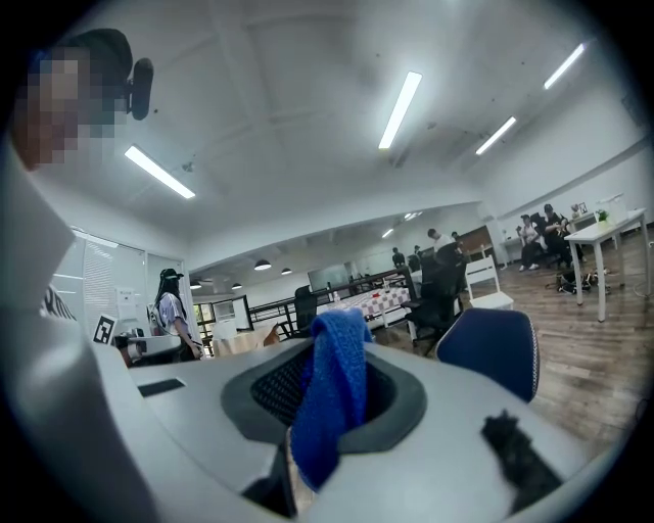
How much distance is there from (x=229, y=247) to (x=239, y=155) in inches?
72.06

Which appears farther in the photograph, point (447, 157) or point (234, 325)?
point (447, 157)

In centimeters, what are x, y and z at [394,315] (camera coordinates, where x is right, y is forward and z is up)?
(130.7, 289.8, -104.5)

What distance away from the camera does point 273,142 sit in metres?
2.26

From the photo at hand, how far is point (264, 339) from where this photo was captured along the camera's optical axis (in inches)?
71.89

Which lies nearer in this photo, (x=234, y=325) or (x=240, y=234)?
(x=234, y=325)

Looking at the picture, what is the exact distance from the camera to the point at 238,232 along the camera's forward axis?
2910 millimetres

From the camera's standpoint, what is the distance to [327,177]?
3.21 m

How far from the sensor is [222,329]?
163.8 cm

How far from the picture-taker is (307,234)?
9.777 ft

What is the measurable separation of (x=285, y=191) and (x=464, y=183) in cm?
510.4

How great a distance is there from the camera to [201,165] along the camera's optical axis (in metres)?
2.11

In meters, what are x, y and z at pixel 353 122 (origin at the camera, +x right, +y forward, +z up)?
(0.407, 2.178, 2.564)

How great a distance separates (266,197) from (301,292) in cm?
221.8

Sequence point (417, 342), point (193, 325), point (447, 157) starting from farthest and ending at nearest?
1. point (447, 157)
2. point (193, 325)
3. point (417, 342)

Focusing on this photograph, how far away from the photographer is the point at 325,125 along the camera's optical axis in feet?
7.12

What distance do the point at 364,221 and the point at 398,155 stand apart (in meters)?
1.85

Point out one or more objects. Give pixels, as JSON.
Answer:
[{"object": "cloth", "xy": [332, 393]}]
